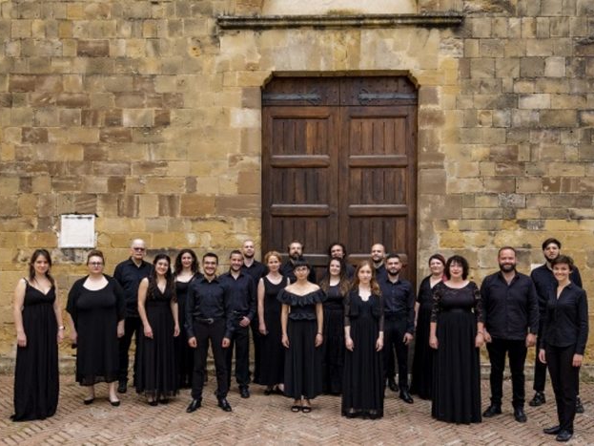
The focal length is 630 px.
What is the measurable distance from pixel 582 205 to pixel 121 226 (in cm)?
644

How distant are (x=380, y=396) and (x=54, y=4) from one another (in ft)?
22.8

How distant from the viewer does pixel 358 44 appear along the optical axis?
8802 millimetres

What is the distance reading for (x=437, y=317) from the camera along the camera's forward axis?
671cm

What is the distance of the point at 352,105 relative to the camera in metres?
9.06

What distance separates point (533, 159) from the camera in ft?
28.4

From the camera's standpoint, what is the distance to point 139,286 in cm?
736

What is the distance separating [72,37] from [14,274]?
3467 millimetres

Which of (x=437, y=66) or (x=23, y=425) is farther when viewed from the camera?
(x=437, y=66)

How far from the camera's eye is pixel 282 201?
916cm

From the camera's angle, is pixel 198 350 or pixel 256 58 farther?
pixel 256 58

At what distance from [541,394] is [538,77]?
167 inches

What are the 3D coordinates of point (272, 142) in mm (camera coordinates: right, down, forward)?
(-361, -1167, 9154)

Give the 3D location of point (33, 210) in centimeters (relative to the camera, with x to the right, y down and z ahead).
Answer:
(-375, -18, 900)

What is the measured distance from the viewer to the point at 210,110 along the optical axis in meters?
8.91

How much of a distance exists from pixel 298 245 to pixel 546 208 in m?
3.53

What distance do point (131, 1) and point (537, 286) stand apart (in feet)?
21.7

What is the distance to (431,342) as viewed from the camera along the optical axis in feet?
22.0

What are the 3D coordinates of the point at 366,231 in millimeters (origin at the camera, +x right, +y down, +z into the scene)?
(1004, 124, 9035)

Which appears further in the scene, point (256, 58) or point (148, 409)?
point (256, 58)

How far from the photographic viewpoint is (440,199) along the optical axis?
8717 mm
